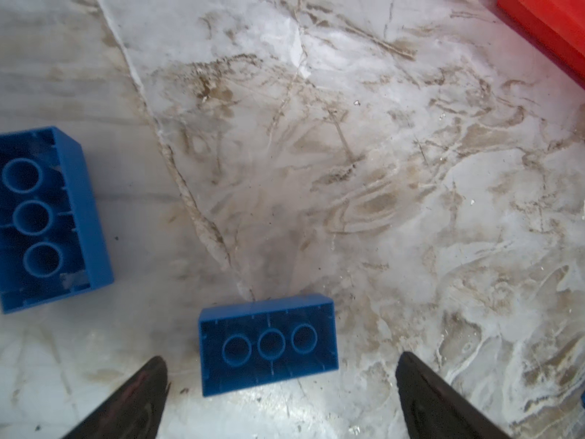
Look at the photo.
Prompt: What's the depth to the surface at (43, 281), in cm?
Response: 9.9 centimetres

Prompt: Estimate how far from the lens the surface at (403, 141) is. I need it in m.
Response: 0.167 metres

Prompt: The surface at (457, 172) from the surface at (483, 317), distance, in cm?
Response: 9.5 centimetres

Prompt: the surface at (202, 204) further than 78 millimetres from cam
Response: Yes

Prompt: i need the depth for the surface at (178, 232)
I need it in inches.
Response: 4.9 inches

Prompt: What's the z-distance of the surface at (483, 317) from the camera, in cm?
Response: 17.1 centimetres

